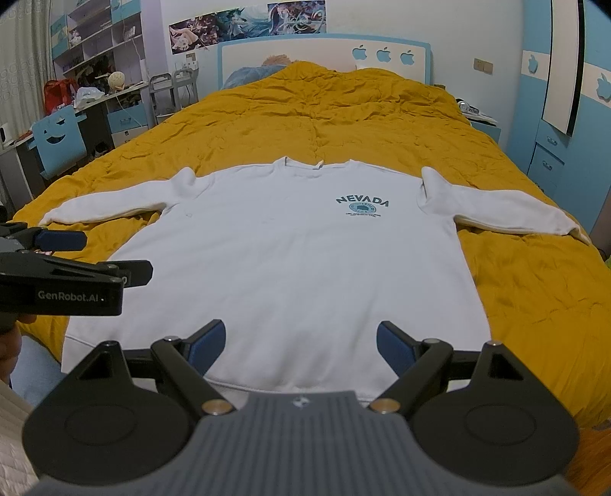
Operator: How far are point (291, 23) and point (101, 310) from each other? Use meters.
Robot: They're about 2.233 m apart.
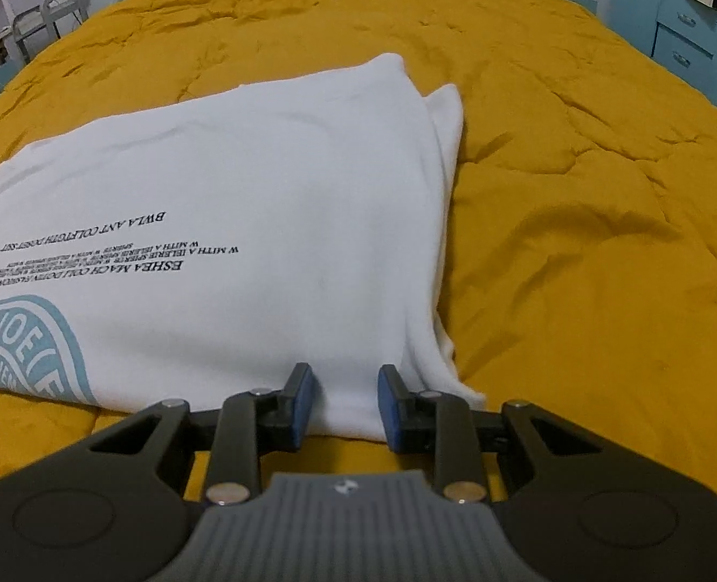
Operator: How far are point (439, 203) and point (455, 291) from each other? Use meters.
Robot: They're about 0.042 m apart.
